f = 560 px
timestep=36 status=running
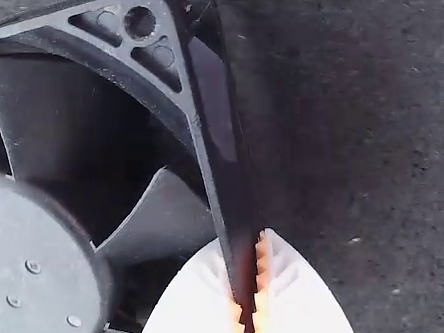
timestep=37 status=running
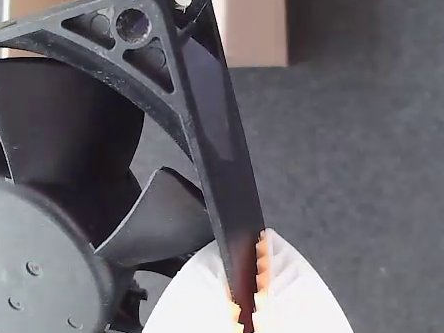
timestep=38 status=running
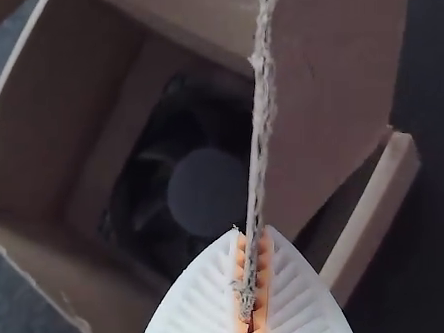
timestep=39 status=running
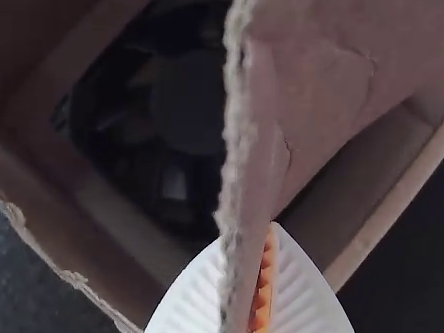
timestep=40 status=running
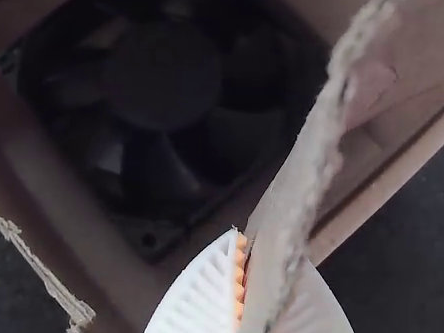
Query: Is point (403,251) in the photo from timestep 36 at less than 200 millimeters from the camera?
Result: yes
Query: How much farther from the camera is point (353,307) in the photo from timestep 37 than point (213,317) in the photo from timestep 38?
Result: 227 millimeters
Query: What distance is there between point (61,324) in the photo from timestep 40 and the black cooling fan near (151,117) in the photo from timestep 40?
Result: 85 millimeters
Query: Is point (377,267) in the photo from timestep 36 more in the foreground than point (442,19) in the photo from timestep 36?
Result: no
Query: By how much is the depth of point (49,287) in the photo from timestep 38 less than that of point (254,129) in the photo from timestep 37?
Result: 141 millimeters
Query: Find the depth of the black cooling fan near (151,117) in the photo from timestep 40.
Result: 199 millimeters
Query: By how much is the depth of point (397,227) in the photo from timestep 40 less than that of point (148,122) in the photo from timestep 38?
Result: 93 millimeters
